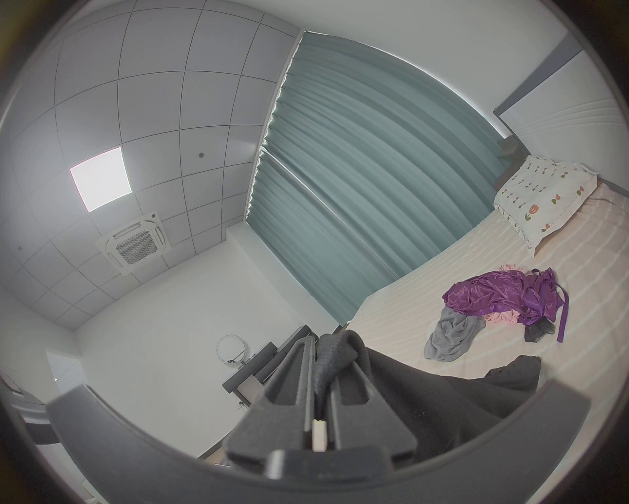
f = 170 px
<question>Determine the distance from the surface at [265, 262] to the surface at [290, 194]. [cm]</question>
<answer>140.9</answer>
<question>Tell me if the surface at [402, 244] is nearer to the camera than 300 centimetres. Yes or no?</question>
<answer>Yes.</answer>
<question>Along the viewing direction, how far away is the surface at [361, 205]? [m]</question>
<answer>1.767</answer>
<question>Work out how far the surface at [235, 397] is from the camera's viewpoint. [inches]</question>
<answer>79.1</answer>
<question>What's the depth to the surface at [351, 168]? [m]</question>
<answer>1.629</answer>
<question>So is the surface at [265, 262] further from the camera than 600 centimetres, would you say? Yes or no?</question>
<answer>No.</answer>
